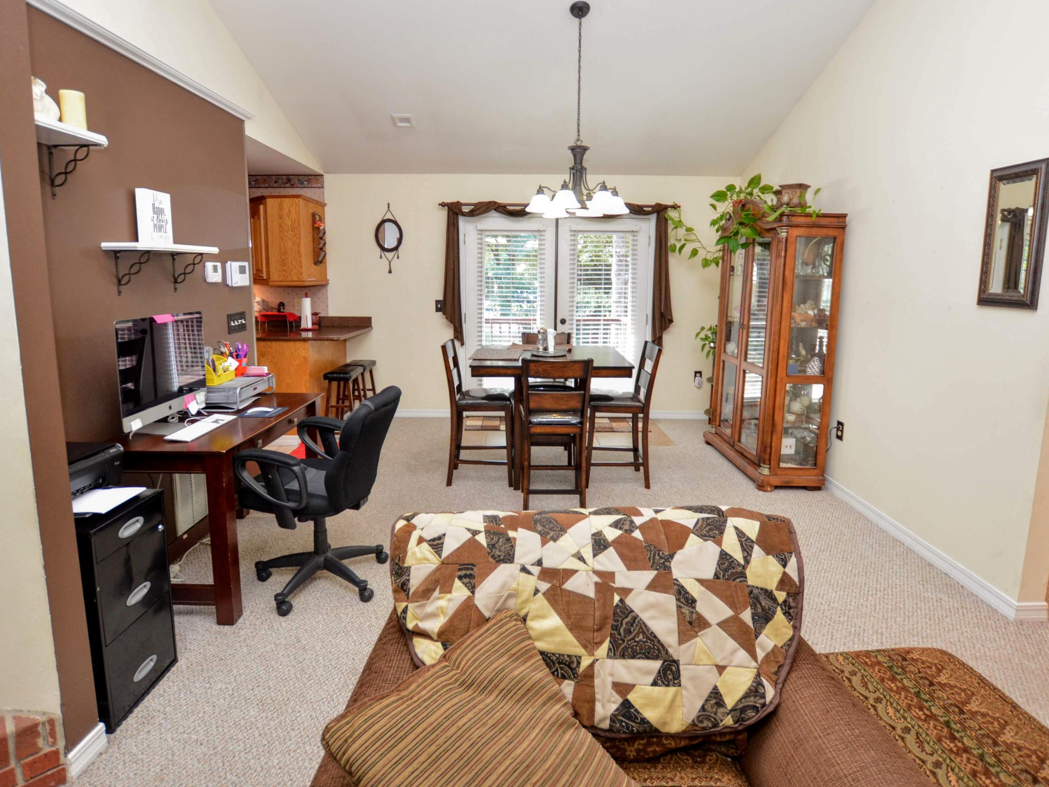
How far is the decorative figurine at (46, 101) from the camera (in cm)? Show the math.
Edge pixels: (37, 77), (41, 119)
Actual size ≈ 14.1 cm
Size in the image = √((41 - 37)² + (119 - 77)²) = 42 px
Focal length ≈ 540 px
Depth = focal length × actual size / size in the image = 540 × 14.1 / 42 = 181.3 cm
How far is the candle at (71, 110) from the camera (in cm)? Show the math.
Edge pixels: (71, 89), (74, 127)
Actual size ≈ 13.8 cm
Size in the image = √((74 - 71)² + (127 - 89)²) = 38 px
Depth = focal length × actual size / size in the image = 540 × 13.8 / 38 = 196.1 cm
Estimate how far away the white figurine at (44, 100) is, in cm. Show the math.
Edge pixels: (36, 77), (40, 119)
Actual size ≈ 14.1 cm
Size in the image = √((40 - 36)² + (119 - 77)²) = 42 px
Depth = focal length × actual size / size in the image = 540 × 14.1 / 42 = 181.3 cm
